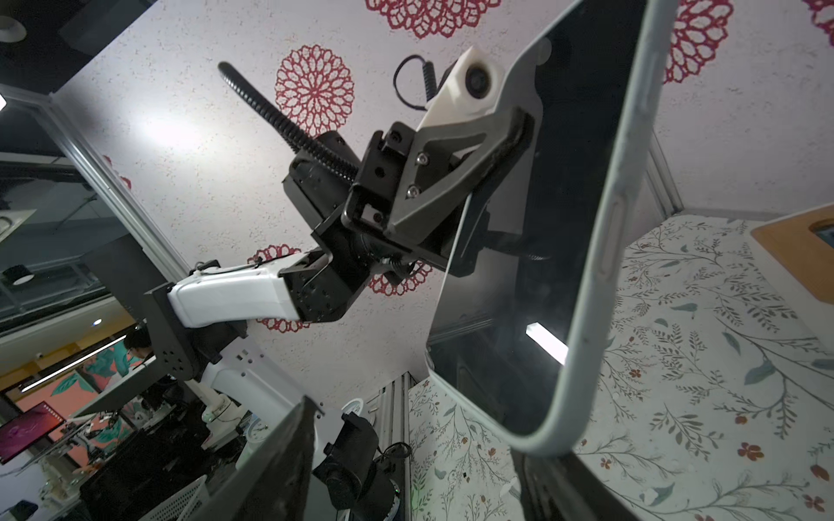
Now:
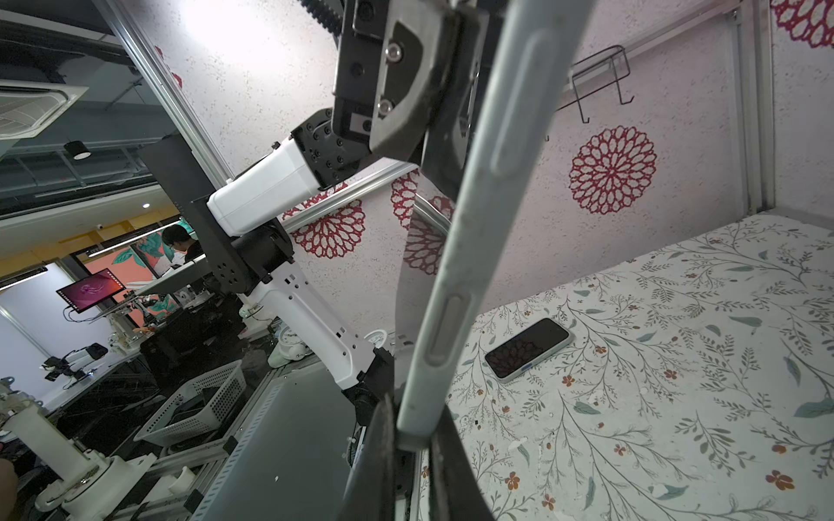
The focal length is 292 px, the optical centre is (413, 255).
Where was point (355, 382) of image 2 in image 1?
[323, 457]
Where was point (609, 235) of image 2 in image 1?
hidden
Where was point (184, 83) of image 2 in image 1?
[133, 184]
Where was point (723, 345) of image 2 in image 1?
[672, 335]
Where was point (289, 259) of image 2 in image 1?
[242, 334]
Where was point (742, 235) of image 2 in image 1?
[664, 236]
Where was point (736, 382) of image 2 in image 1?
[691, 365]
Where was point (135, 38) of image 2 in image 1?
[85, 154]
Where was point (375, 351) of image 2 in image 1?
[345, 417]
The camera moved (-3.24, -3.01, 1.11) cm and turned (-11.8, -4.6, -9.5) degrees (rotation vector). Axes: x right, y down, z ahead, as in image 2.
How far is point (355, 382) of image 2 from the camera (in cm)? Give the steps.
Same point in image 1: (323, 457)
Lens distortion: small, but non-square pixels can throw off triangulation
Estimated depth ~ 42.4 cm
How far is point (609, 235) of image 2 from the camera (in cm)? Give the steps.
Same point in image 1: hidden, so can't triangulate
Estimated depth ~ 67.2 cm
